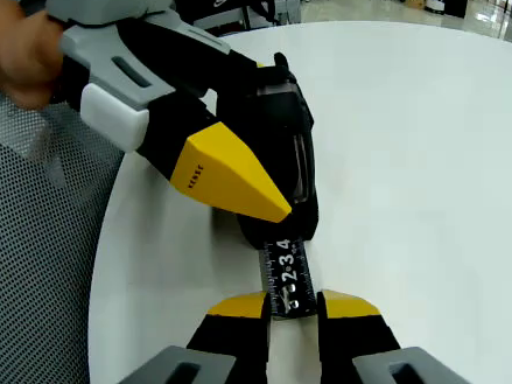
### What's the minimum gripper opening that fits around the tape measure at (x=283, y=259)? Answer in centimeters. No need to be exact. Answer in JSON.
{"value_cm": 2}

### Could you estimate how far the tape measure at (x=283, y=259) is from the camera? Answer in centimeters. No need to be exact. Answer in JSON.
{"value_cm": 13}

